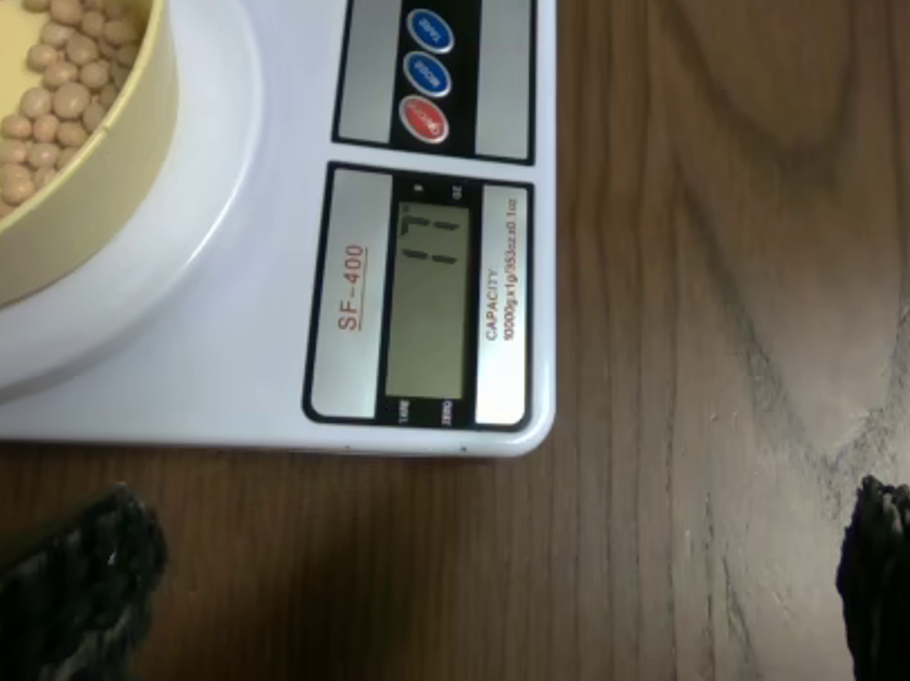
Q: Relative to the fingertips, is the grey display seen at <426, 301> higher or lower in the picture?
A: In the picture, the grey display seen at <426, 301> appears higher than the fingertips.
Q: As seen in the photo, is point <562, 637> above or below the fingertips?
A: In the photo, point <562, 637> is below the fingertips.
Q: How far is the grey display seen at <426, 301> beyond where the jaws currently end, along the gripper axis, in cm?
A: Something like 9.4 centimeters.
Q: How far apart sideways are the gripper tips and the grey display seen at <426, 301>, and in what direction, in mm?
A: Roughly 20 millimeters left for the grey display seen at <426, 301>.
